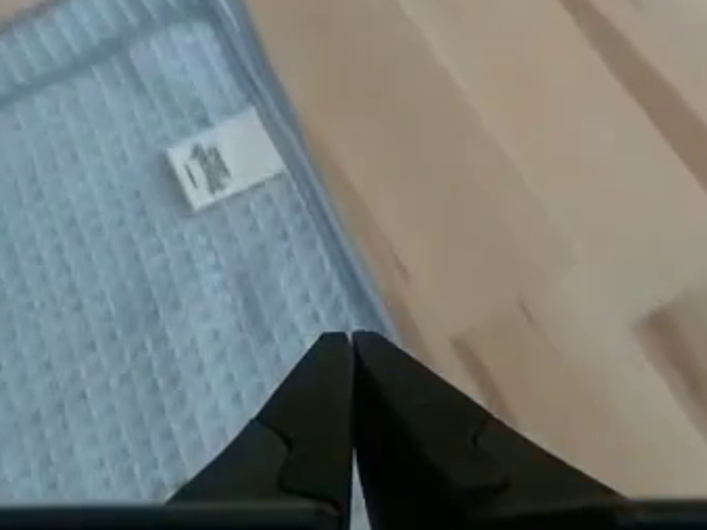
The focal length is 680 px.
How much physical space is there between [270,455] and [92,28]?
0.214 m

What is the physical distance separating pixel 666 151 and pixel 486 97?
0.057m

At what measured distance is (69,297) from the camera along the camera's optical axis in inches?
8.24

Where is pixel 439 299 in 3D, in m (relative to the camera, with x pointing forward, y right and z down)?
(0.212, 0.025, 0.010)

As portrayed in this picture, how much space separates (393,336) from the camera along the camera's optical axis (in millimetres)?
205

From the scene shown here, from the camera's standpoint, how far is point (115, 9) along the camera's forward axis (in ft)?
0.769

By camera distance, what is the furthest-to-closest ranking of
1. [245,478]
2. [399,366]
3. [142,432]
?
[142,432], [399,366], [245,478]

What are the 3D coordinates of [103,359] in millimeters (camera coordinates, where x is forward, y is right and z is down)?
(205, -78, 30)

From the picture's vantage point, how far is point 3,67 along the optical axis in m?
0.229

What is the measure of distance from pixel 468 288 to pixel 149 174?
0.109 m

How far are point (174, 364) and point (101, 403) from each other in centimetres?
2.6

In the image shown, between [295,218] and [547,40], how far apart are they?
0.104 m

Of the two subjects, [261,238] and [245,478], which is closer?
[245,478]

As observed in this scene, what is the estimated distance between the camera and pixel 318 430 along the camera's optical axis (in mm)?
71

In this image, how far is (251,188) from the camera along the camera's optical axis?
21.6 centimetres

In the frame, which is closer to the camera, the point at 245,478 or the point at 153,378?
the point at 245,478

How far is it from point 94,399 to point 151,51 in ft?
0.395

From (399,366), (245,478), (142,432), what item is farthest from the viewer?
(142,432)

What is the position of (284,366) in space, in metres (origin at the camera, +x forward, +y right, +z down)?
(0.205, -0.021, 0.030)

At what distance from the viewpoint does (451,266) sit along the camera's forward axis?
0.214 metres

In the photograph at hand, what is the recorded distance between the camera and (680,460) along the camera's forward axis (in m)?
0.198

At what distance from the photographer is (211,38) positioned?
0.232 meters
